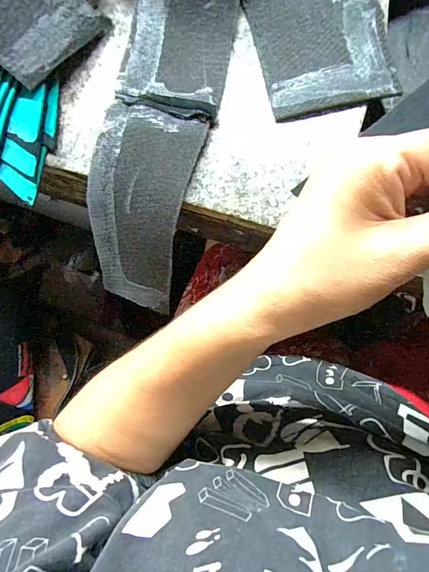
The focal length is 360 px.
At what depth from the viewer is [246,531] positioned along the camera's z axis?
0.180 metres

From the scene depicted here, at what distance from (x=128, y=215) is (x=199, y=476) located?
185 mm

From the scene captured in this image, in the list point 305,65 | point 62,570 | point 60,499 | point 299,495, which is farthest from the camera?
point 305,65

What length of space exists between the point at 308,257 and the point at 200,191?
0.128m

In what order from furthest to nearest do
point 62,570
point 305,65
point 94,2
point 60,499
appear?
1. point 94,2
2. point 305,65
3. point 60,499
4. point 62,570

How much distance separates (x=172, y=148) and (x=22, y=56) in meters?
0.127

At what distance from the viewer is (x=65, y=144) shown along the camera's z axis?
0.273 m

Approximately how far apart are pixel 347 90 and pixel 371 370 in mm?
295

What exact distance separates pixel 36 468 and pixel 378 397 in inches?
10.19

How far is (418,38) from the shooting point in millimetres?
267

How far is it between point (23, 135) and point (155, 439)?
240mm

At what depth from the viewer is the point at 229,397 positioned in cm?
32.0

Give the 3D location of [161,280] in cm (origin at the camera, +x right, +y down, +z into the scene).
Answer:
(-4.3, -0.4, 28.7)

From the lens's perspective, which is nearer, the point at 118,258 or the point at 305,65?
the point at 305,65

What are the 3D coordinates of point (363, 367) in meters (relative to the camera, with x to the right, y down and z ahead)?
(0.170, 0.092, 0.406)

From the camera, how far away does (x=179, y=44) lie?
25.8 cm

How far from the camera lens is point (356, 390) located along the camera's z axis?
305 mm

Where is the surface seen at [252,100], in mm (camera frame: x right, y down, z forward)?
(27, -133, 256)

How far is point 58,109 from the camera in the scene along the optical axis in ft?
0.898

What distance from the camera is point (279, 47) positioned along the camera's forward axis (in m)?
0.253

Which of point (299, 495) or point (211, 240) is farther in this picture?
point (211, 240)

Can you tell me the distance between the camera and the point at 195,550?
0.561ft

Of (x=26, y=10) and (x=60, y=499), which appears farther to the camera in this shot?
(x=26, y=10)
